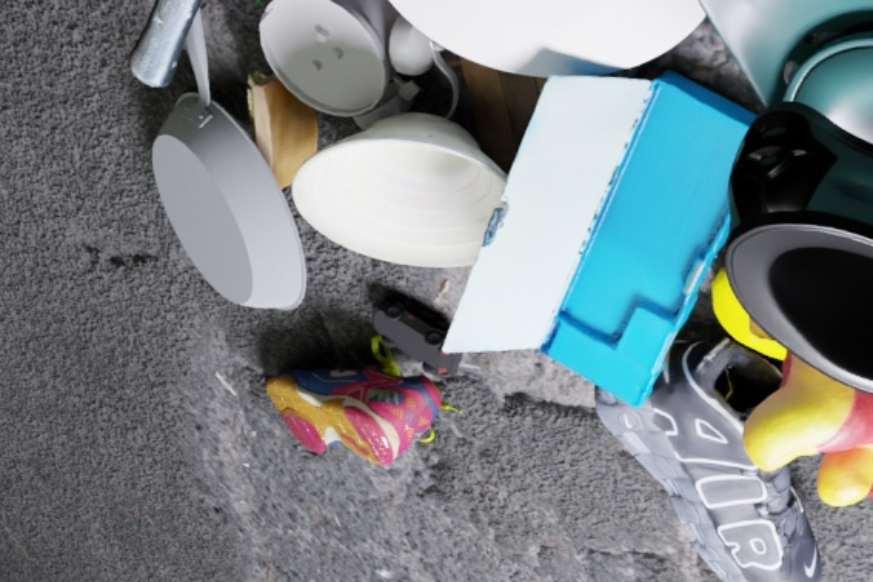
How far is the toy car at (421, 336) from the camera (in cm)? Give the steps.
Edge pixels: (376, 303), (458, 369)
Real span ≈ 9.1 cm
Apparent span = √((458 - 376)² + (369 - 303)²) = 105 px
Focal length ≈ 1410 px
Distance from the camera = focal length · real span / apparent span = 1410 · 9.1 / 105 = 122.2 cm
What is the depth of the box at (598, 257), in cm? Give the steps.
Edge pixels: (672, 73), (557, 363)
Real span ≈ 22.0 cm
Apparent span = √((672 - 557)² + (363 - 73)²) = 312 px
Distance from the camera = focal length · real span / apparent span = 1410 · 22.0 / 312 = 99.4 cm
